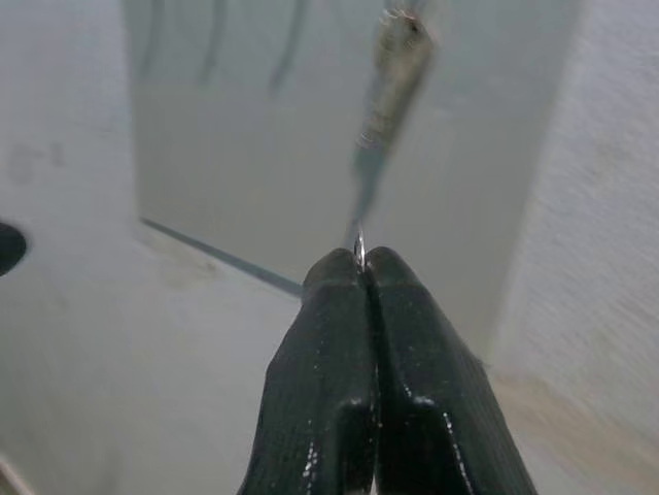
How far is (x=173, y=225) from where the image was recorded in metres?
0.332

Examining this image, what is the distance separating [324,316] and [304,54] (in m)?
0.183

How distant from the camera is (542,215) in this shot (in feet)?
0.558

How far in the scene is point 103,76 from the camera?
0.339m

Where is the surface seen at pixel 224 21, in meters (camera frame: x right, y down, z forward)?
(-0.060, -0.127, 0.243)

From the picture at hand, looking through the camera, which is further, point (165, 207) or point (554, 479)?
point (165, 207)

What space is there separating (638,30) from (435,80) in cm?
6.9

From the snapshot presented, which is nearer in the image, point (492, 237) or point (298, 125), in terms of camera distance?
point (492, 237)

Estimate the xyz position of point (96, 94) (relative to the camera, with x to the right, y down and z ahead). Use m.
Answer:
(-0.196, -0.123, 0.354)

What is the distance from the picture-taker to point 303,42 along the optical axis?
0.214 meters

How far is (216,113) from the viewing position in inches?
10.50

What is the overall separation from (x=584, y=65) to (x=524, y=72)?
1.9 centimetres

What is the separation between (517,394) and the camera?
19.7 centimetres

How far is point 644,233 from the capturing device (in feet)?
0.499

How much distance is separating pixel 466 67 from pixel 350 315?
0.141 meters

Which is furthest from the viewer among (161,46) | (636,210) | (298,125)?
(161,46)

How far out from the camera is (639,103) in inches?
5.68

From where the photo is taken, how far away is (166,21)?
0.896 ft

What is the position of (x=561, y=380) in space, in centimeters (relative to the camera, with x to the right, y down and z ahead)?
(10.2, 6.1, 18.3)

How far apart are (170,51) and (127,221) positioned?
0.165m

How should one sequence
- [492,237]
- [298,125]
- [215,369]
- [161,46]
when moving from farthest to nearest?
[215,369]
[161,46]
[298,125]
[492,237]

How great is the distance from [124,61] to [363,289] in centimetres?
32.1

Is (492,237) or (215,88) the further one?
(215,88)
